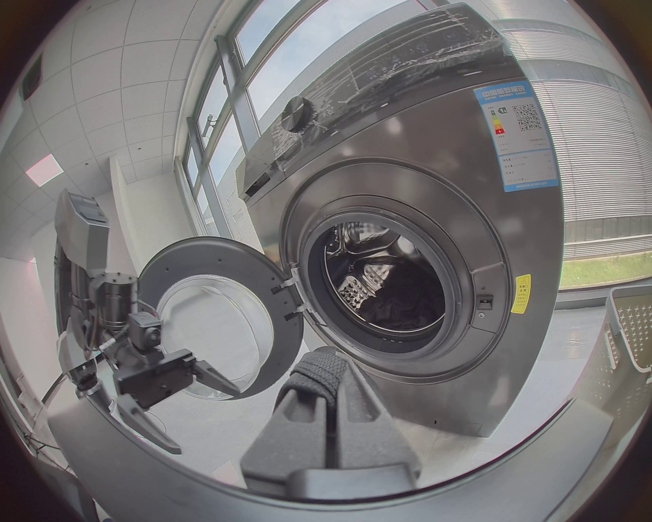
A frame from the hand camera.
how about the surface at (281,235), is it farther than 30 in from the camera No.
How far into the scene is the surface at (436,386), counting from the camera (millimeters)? The surface at (436,386) sits about 276 mm away.
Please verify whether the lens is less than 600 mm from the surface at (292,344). Yes.
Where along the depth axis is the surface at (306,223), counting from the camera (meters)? The camera is 0.339 m from the surface at (306,223).
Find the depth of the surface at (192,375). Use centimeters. I'd estimate 16.4 cm.
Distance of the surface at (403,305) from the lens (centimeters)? 50.2 cm, roughly.
